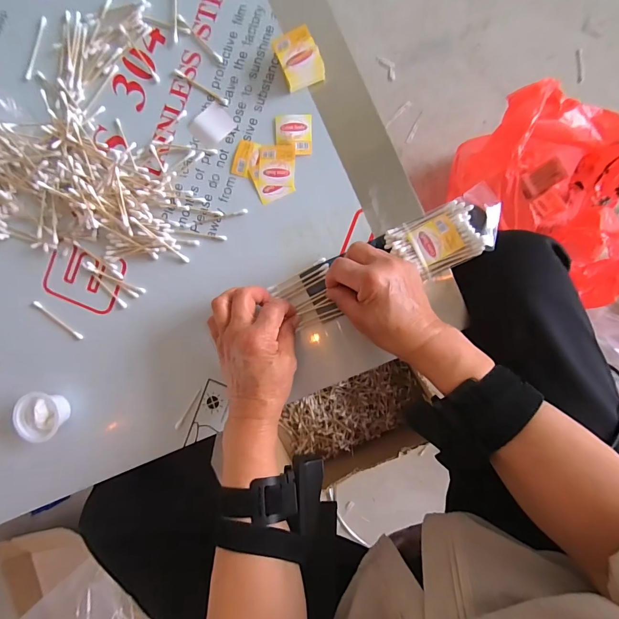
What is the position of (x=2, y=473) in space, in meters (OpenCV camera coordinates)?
(-0.365, 0.194, 0.423)

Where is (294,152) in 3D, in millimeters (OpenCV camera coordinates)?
(-16, -170, 386)

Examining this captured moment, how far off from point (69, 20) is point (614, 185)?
843 millimetres

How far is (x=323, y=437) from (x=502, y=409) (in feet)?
1.86

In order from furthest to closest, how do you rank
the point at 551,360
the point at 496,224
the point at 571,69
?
the point at 571,69 → the point at 496,224 → the point at 551,360

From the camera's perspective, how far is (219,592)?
0.902 feet

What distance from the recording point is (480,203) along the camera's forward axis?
0.35 metres

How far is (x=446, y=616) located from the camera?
0.25 meters

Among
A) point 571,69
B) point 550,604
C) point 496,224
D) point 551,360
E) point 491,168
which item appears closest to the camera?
point 550,604

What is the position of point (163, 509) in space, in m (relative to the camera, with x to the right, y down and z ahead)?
(-0.171, 0.234, 0.415)

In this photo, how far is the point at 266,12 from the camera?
39.0cm

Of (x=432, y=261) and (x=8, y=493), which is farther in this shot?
(x=8, y=493)

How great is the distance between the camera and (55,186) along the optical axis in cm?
40.1

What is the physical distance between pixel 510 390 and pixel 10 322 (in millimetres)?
535

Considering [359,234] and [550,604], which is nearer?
[550,604]

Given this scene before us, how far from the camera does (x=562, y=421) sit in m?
0.26

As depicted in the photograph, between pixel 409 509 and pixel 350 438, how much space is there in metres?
0.22

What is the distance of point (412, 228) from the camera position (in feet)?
1.19

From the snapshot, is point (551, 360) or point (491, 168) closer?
point (551, 360)

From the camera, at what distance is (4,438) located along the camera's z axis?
424 millimetres

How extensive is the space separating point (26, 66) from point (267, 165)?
1.028 feet

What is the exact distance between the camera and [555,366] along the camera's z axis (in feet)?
1.01

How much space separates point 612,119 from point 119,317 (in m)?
0.83
